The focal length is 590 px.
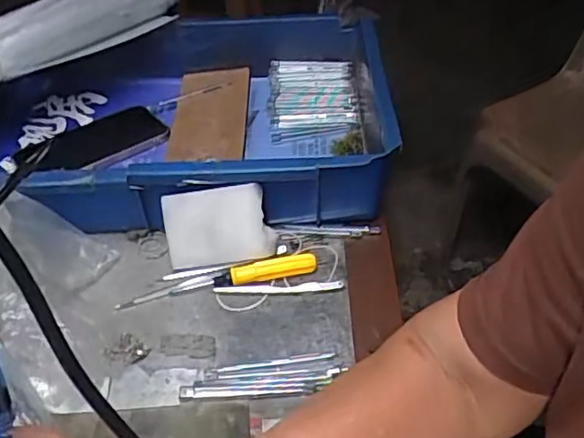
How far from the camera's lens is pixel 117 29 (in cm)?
60.2

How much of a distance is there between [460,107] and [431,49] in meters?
0.206

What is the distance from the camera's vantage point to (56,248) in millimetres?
475

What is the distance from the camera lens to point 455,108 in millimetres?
1408

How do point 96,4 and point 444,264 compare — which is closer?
point 96,4

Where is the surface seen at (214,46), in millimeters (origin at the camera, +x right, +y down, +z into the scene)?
(-84, -189, 653)

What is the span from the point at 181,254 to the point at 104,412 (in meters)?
0.211

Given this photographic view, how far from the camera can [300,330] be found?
440 mm

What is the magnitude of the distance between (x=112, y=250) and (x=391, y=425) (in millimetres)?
292

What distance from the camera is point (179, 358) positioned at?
43.1cm

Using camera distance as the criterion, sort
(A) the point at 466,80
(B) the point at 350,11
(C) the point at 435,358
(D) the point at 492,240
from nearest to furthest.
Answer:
(C) the point at 435,358
(D) the point at 492,240
(A) the point at 466,80
(B) the point at 350,11

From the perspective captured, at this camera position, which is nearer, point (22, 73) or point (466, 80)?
point (22, 73)

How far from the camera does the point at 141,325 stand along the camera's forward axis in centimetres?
45.5

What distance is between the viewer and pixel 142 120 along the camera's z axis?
633mm

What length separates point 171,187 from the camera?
0.471 meters

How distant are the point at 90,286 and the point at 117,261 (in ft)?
0.100

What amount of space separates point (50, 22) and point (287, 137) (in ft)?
0.808

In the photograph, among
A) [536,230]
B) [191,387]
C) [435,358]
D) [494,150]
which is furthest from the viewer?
[494,150]

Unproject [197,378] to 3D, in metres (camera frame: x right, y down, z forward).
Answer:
(-0.065, 0.111, 0.416)

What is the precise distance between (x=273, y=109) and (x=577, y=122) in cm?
67.9

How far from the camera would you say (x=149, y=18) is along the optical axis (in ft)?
2.035

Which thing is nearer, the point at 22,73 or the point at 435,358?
the point at 435,358

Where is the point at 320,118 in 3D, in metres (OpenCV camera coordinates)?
(0.029, -0.102, 0.608)
